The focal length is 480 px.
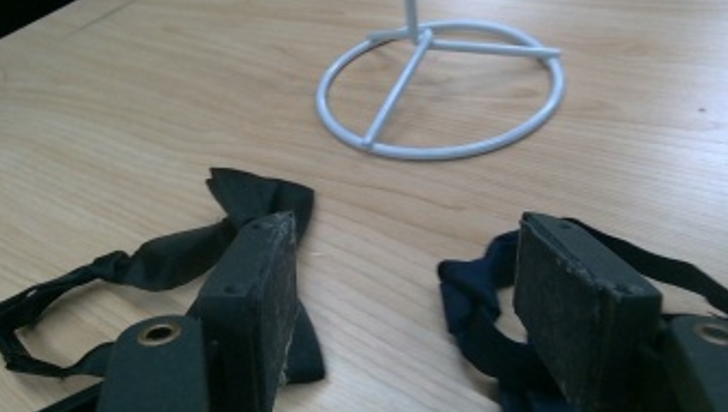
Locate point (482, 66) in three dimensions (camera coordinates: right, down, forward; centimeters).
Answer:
(7.0, -8.2, 28.0)

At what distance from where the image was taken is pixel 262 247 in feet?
0.284

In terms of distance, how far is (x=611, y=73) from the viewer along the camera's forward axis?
0.256 metres

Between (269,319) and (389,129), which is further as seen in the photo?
(389,129)

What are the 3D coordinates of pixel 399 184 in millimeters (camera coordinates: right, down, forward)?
(17, -10, 220)

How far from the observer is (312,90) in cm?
29.0

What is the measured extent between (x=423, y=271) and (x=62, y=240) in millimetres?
176

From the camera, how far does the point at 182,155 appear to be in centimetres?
26.4

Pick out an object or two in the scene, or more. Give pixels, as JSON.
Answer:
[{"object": "black bow tie", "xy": [256, 197]}]

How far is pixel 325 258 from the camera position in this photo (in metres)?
0.196

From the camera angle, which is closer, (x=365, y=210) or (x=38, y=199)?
(x=365, y=210)

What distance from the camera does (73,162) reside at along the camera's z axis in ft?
0.909

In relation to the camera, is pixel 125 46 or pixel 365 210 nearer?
pixel 365 210

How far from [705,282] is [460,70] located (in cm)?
17.1

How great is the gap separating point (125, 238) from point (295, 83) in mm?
137

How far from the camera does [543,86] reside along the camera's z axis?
256 millimetres

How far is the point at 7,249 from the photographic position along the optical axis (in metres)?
0.232

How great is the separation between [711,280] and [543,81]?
13.8 centimetres
